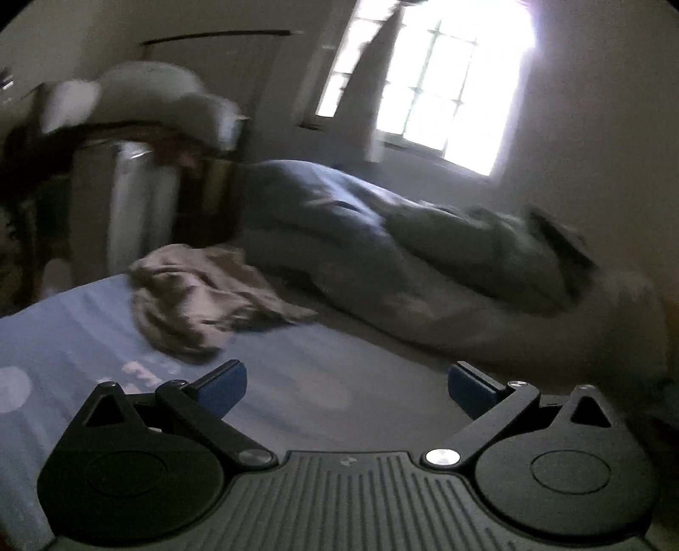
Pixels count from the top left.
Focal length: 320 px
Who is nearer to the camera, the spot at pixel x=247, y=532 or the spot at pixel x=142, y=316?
The spot at pixel x=247, y=532
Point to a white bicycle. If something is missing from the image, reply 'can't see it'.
can't see it
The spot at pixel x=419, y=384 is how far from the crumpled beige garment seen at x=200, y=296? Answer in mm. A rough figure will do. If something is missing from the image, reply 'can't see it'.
435 mm
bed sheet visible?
Yes
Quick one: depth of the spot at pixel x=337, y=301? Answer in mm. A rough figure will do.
773 mm
